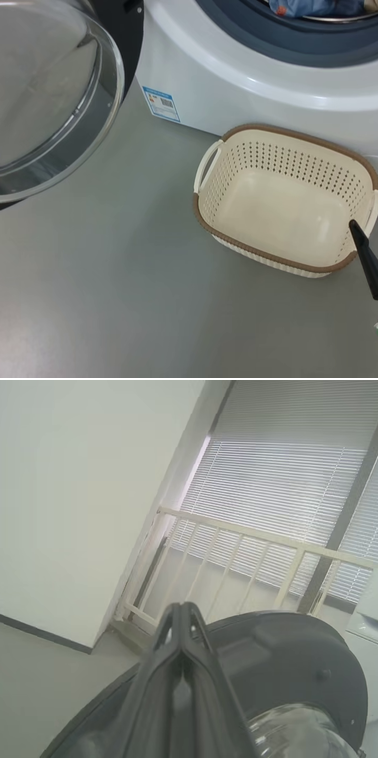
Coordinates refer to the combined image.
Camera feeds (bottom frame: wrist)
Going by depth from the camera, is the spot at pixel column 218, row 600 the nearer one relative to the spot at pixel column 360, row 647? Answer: Nope
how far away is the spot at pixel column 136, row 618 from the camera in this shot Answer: 172.3 centimeters
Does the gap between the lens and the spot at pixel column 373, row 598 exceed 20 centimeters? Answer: Yep
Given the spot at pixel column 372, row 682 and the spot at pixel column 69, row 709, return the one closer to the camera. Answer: The spot at pixel column 372, row 682
